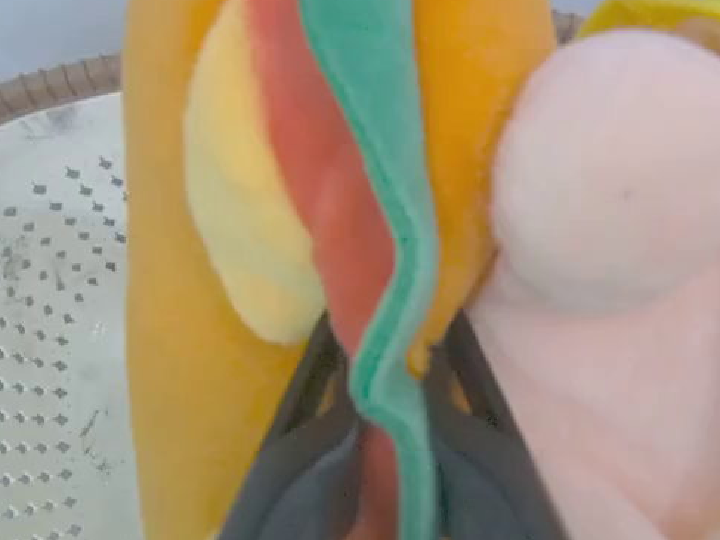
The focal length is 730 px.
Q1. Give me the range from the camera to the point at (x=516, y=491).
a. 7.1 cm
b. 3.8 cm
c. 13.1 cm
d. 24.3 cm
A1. a

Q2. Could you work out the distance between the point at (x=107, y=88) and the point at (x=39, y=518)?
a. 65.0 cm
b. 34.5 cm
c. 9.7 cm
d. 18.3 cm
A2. d

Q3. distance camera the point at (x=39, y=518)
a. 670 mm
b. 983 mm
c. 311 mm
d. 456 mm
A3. c

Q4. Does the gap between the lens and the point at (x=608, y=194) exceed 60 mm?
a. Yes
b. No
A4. a

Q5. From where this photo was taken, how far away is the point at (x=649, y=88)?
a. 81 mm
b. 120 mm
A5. a

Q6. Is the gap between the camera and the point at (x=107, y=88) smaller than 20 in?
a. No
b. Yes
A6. b

